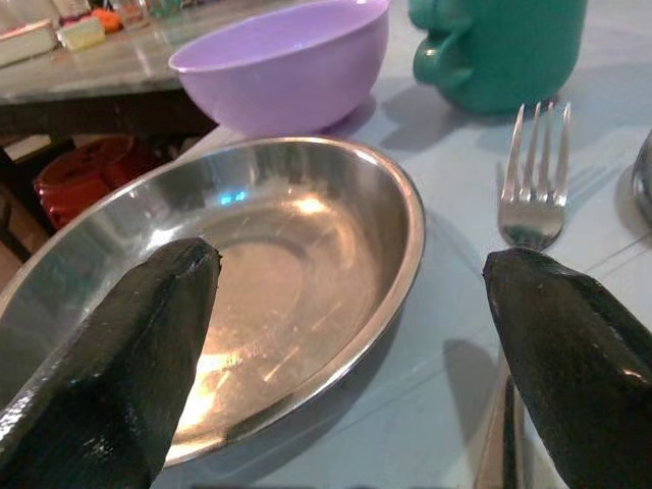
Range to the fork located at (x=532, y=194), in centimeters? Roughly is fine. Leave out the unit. 17
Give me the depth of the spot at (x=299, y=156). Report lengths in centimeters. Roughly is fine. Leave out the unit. 19
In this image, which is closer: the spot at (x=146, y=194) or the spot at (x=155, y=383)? spot at (x=155, y=383)
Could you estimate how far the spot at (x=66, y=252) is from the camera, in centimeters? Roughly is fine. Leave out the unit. 18
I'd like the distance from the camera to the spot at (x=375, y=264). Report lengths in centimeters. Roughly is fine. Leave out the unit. 15
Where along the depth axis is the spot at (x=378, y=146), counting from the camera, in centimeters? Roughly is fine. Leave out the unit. 24
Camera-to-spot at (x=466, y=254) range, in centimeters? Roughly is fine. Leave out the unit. 16
